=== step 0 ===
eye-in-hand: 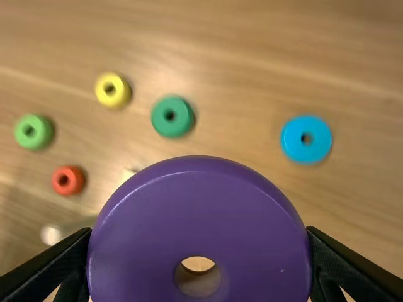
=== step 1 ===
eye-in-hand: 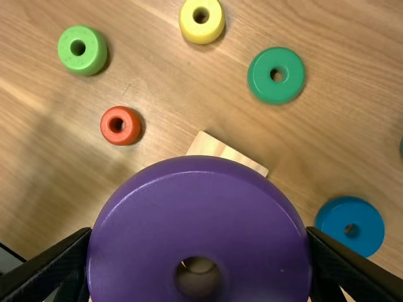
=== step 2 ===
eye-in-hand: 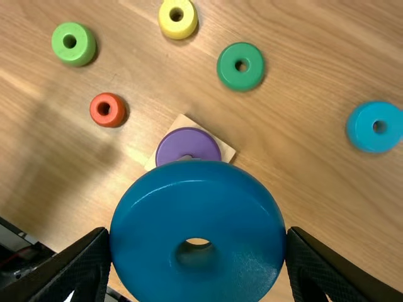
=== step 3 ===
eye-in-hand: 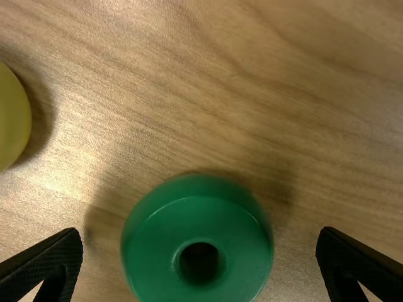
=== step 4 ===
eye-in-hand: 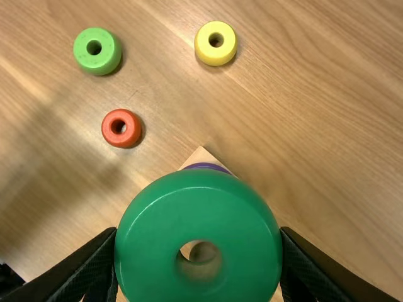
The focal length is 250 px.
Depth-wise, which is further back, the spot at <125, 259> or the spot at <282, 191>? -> spot at <282, 191>
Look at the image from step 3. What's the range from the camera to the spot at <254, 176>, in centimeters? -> 10.3
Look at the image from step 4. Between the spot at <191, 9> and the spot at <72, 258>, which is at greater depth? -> spot at <191, 9>
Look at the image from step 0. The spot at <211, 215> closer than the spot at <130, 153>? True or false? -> true
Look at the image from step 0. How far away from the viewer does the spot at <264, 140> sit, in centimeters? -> 33.0
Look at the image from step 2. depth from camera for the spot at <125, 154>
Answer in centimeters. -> 32.8
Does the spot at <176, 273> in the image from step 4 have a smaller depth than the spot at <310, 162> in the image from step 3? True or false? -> true
